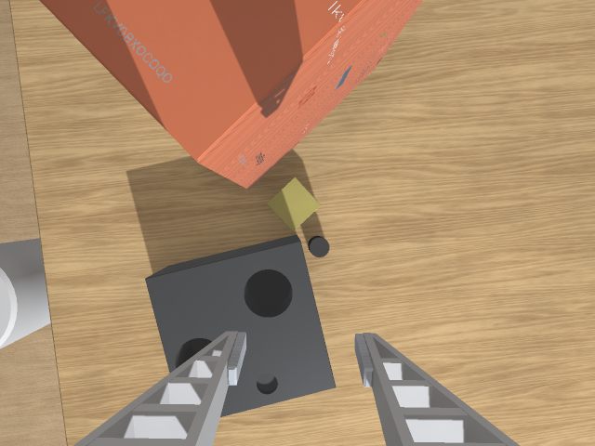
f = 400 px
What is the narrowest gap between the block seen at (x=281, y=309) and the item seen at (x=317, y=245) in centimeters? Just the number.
0.7
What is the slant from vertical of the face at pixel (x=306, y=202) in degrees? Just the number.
90
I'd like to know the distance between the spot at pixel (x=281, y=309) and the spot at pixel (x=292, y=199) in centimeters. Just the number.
8.5
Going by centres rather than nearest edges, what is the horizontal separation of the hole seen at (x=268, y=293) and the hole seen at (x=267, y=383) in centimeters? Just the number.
6.5
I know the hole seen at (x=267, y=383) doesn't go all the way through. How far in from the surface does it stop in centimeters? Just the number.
0.5
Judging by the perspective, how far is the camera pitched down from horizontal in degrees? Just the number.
86
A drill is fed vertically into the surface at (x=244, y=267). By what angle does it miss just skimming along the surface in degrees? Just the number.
90
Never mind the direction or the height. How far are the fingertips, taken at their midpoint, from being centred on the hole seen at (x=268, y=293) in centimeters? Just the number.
2.9
